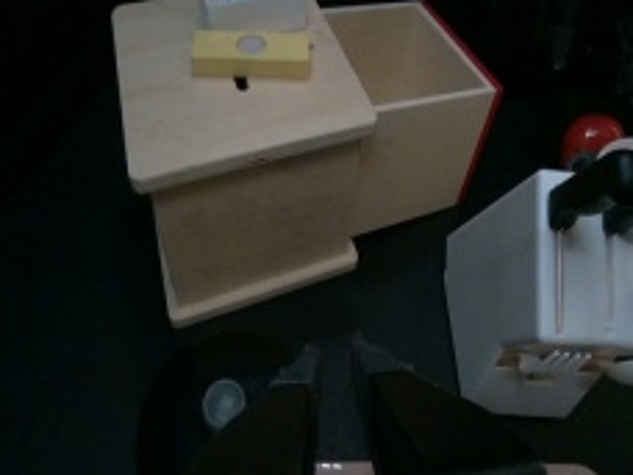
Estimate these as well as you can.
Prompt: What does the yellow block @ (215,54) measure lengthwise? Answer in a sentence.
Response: The longest side of the yellow block @ (215,54) is approximately 71 millimetres.

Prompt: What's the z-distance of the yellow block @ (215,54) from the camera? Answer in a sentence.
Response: The distance from the camera to the yellow block @ (215,54) is 265 millimetres.

